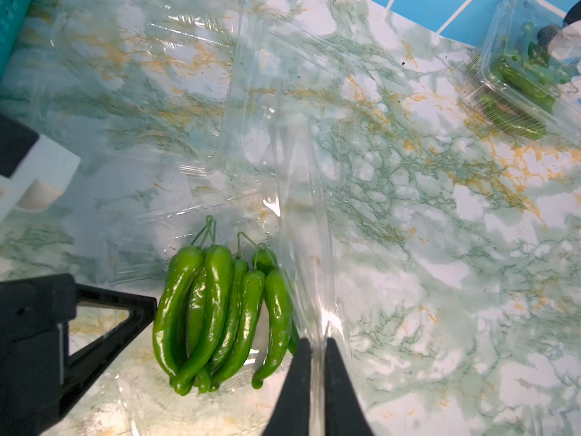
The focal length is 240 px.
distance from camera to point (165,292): 0.192 m
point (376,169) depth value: 0.292 m
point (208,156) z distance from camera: 0.258 m
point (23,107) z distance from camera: 0.236 m
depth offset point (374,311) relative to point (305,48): -0.042 m
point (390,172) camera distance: 0.295 m
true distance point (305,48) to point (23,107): 0.288 m
